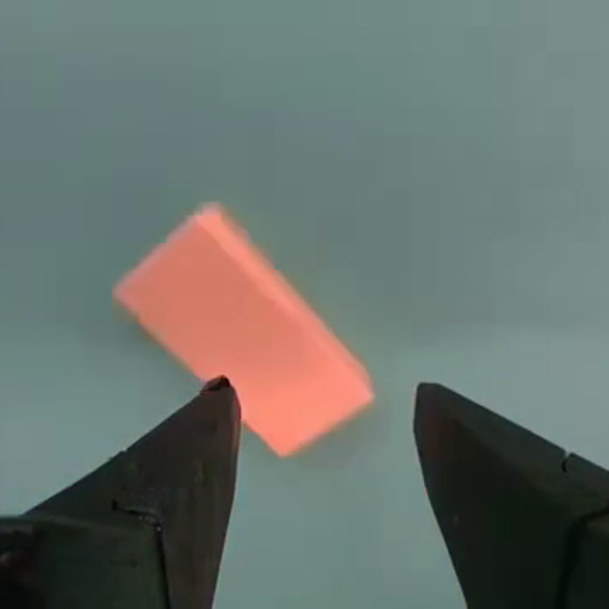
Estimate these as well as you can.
From the hand's current position, the tan block at (243, 329) is to the left.
As far as I can tell, the tan block at (243, 329) is 14 centimetres from the camera.
